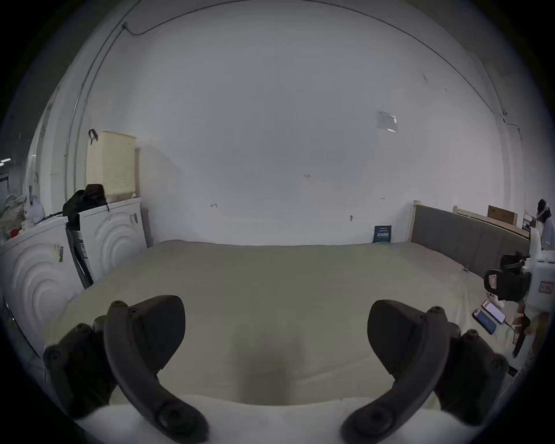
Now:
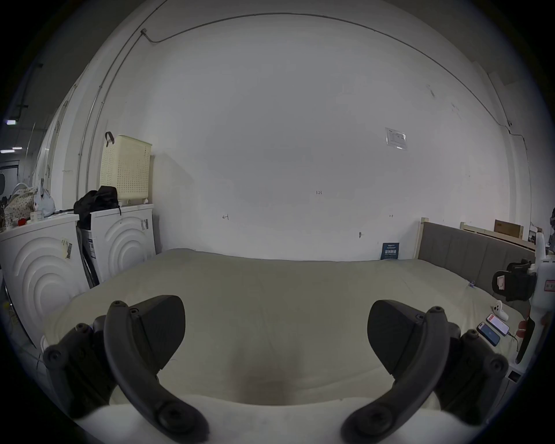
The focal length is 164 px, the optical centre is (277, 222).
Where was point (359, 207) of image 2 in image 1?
[349, 190]
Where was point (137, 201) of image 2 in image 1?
[125, 195]
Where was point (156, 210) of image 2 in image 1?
[144, 203]
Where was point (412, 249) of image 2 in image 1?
[405, 232]
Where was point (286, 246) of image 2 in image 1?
[276, 232]
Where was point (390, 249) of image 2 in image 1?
[383, 232]
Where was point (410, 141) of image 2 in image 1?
[401, 124]
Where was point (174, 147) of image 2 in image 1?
[159, 138]
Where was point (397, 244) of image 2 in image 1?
[389, 227]
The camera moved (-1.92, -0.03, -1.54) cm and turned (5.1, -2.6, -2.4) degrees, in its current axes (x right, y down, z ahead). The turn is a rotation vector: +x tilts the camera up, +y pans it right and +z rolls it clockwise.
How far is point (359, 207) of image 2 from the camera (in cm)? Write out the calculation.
Same point in image 1: (349, 190)
Lens distortion: too large to triangulate
Depth ≈ 106.8 cm
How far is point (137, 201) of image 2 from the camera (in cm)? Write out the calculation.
Same point in image 1: (125, 195)
Lens distortion: too large to triangulate
Depth ≈ 94.7 cm
